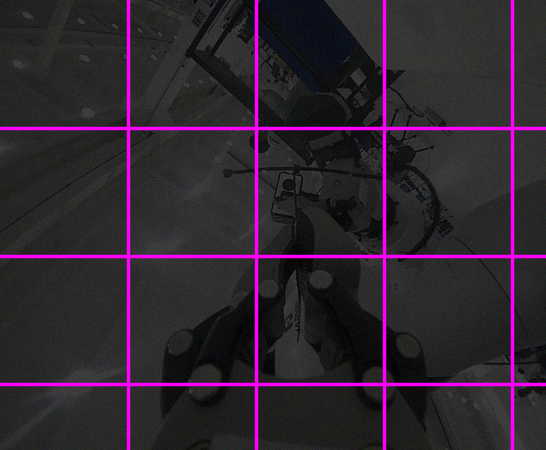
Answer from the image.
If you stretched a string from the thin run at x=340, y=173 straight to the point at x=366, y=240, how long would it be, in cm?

10.5

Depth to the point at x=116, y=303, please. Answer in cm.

297.3

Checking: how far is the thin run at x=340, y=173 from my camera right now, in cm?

22.6

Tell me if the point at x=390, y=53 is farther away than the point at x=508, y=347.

Yes

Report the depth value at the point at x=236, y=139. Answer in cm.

612.5

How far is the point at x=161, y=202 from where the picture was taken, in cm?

404.8

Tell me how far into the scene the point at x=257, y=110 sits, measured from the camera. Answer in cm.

124.2

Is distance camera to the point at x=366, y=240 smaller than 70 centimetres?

Yes

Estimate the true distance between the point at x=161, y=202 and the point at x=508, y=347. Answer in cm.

437.2

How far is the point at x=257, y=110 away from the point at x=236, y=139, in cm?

520.1

